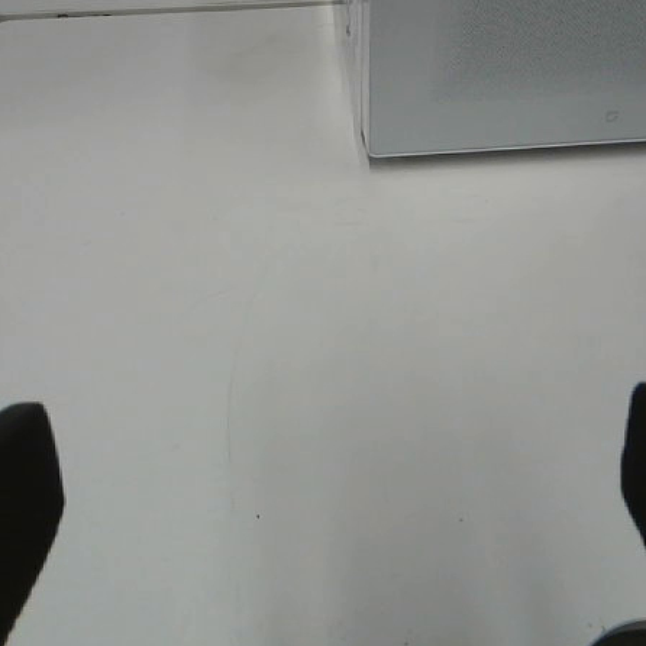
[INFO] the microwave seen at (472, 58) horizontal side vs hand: right
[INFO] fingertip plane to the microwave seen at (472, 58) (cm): 38
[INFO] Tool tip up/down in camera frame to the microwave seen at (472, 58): up
